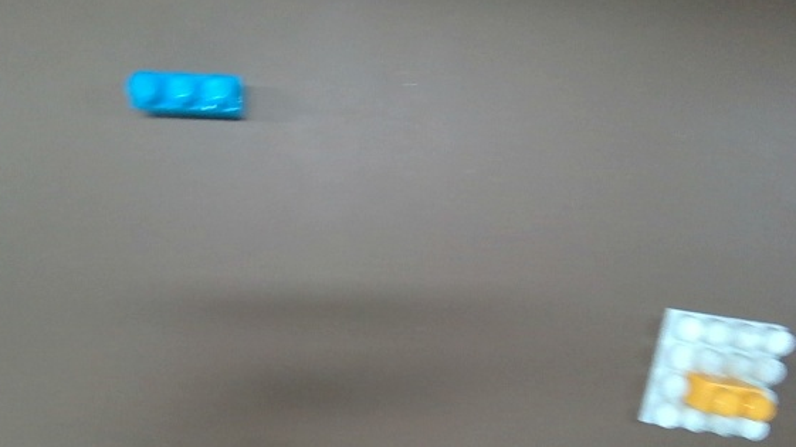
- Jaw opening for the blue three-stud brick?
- 3.7 cm
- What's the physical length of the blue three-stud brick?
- 10.0 cm
